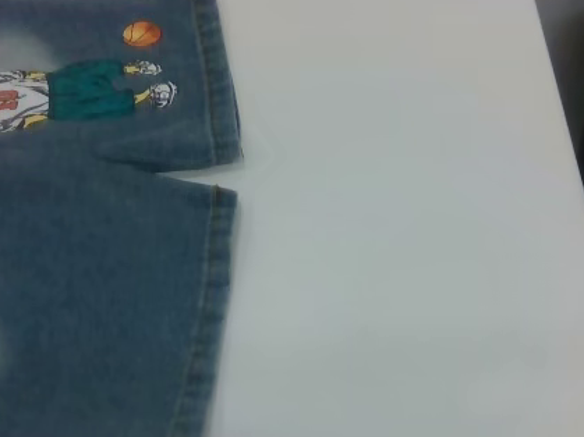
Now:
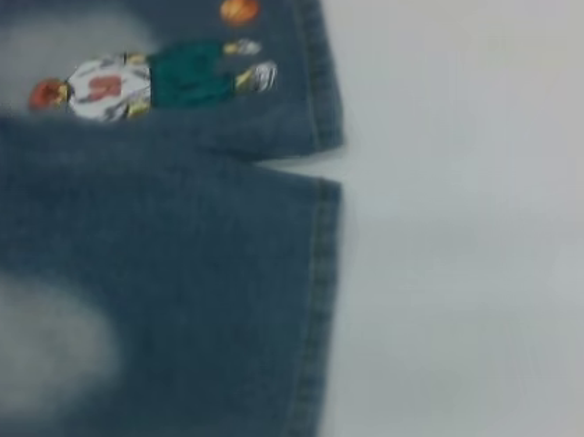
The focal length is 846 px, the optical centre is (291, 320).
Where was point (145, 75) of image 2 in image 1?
[44, 91]
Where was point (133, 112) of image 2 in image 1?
[29, 123]
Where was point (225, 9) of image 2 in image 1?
[127, 33]
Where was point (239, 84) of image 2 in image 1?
[138, 100]
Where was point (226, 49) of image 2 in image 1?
[127, 69]
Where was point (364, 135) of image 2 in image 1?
[261, 149]
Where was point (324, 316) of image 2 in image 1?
[215, 316]
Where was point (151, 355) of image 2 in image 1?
[34, 354]
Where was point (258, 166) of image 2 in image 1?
[155, 175]
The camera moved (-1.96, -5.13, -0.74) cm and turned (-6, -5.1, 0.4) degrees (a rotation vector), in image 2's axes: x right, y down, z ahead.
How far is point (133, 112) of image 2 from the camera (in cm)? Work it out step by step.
Match in image 1: (29, 123)
Lens distortion: small
Without the rotation = (29, 123) rotated by (6, 5.1, -0.4) degrees = (101, 34)
Parallax in y = 34 − 112 = -78 px
Pixels from centre = 34 − 320 = -286 px
Depth = (focal length × move down − pixels from centre × move ahead) ÷ parallax = (846 × (-5.13) − (-286) × (-0.74)) ÷ (-78) = (-4339.98 − 211.64) ÷ (-78) = -4551.62 ÷ (-78) = 58.4 cm
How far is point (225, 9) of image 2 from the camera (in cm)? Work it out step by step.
Match in image 1: (127, 33)
Lens distortion: small
Without the rotation = (127, 33) rotated by (6, 5.1, -0.4) degrees = (196, -64)
Parallax in y = -64 − 9 = -73 px
Pixels from centre = -64 − 320 = -384 px
Depth = (focal length × move down − pixels from centre × move ahead) ÷ parallax = (846 × (-5.13) − (-384) × (-0.74)) ÷ (-73) = (-4339.98 − 284.16) ÷ (-73) = -4624.14 ÷ (-73) = 63.3 cm
